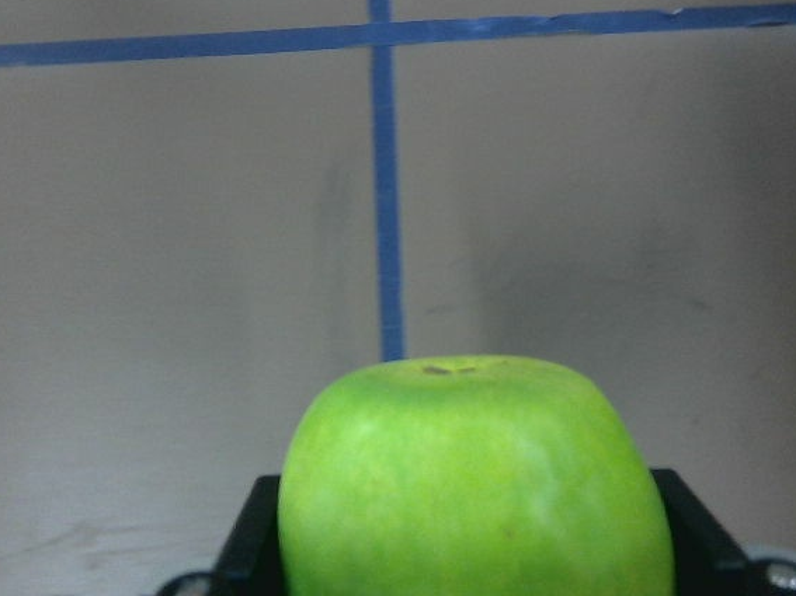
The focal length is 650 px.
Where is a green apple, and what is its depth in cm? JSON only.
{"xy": [475, 476], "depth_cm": 12.5}
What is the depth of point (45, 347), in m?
0.26
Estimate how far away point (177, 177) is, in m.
0.27
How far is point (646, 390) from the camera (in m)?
0.27
